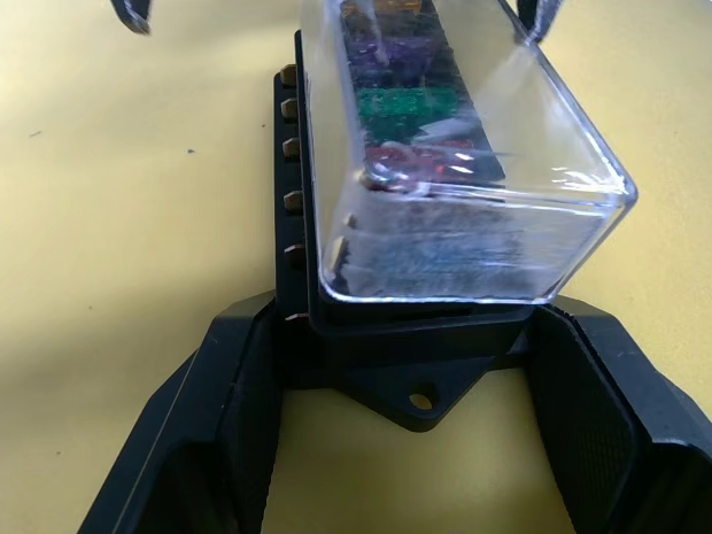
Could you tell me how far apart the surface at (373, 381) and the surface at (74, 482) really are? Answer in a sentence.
In the real scene, the surface at (373, 381) and the surface at (74, 482) are separated by 6 centimetres, point to point.
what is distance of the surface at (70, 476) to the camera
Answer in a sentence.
The range from the camera to the surface at (70, 476) is 8 centimetres.
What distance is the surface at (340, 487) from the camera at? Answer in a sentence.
Measured from the camera, the surface at (340, 487) is 8 centimetres away.
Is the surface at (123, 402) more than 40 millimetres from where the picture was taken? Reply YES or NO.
YES
